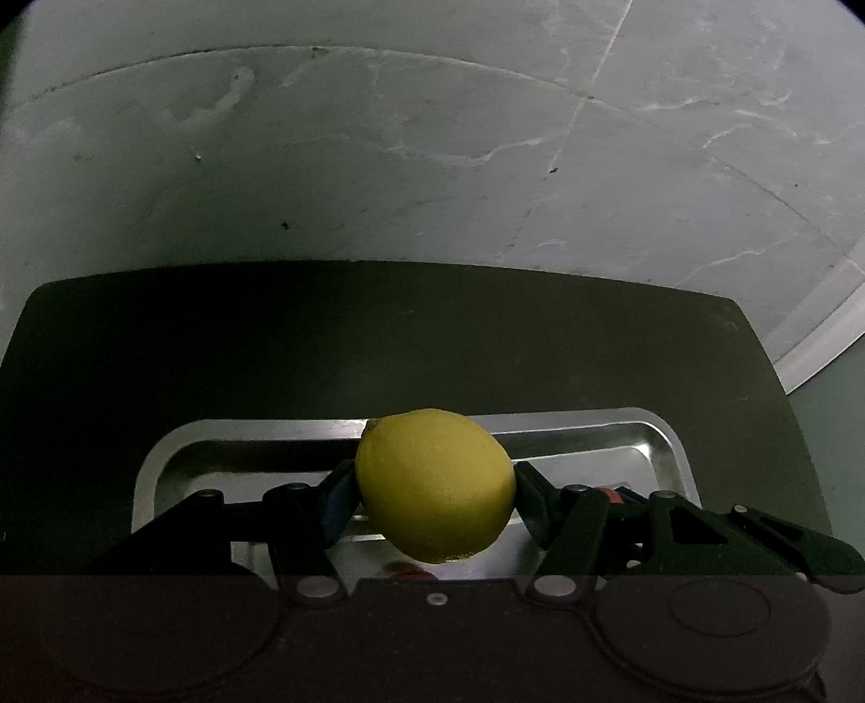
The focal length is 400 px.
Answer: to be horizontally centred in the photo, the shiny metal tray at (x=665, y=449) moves left.
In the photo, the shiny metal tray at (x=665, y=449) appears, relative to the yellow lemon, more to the right.
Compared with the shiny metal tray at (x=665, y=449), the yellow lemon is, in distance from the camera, closer.
